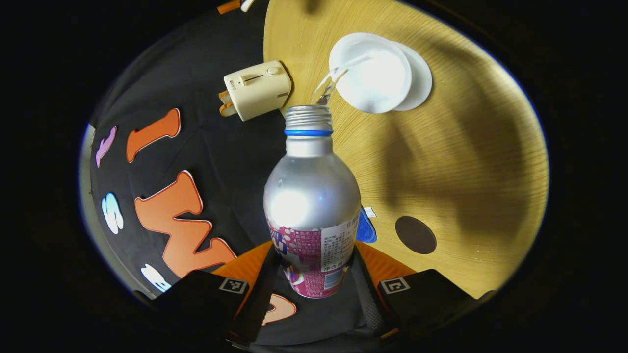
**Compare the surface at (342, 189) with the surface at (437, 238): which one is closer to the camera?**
The surface at (342, 189)

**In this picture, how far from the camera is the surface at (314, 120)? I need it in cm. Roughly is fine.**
8 cm

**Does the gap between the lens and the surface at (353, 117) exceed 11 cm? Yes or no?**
Yes

